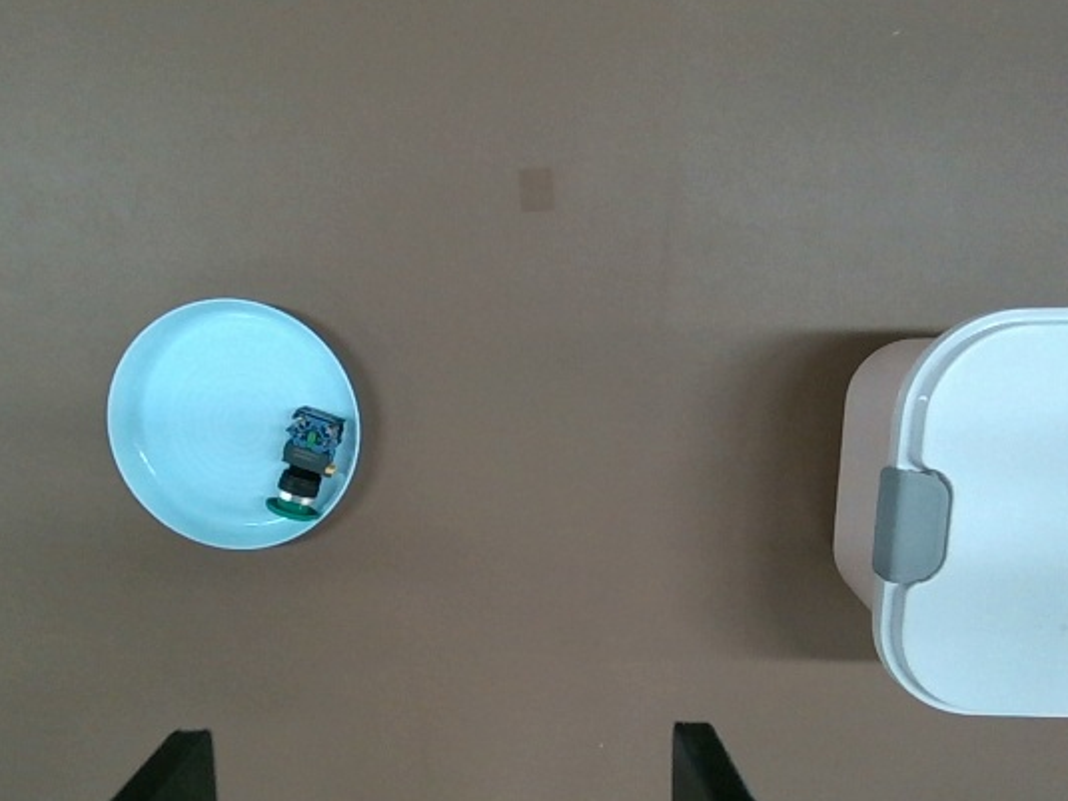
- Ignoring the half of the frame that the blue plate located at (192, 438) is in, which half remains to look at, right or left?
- right
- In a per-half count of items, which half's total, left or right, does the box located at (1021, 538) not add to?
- left
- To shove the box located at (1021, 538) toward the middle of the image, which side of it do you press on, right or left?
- right
